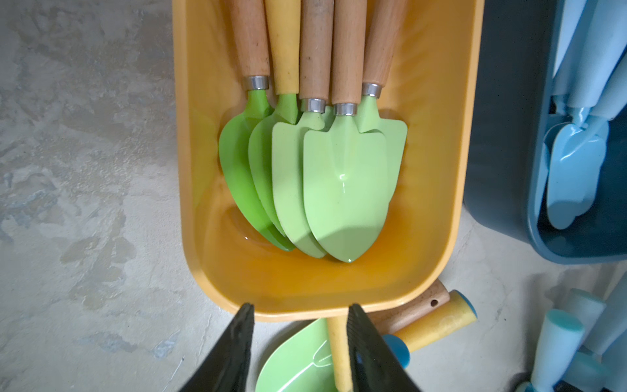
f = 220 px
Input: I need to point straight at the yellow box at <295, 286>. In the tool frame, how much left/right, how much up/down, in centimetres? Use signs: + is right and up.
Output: [-0.9, -3.2]
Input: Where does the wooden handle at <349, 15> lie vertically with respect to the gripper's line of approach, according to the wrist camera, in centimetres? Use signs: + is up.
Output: +11.9
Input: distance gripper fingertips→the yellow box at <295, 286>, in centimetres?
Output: 5.4
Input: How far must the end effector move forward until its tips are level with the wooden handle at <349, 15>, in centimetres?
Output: 10.9
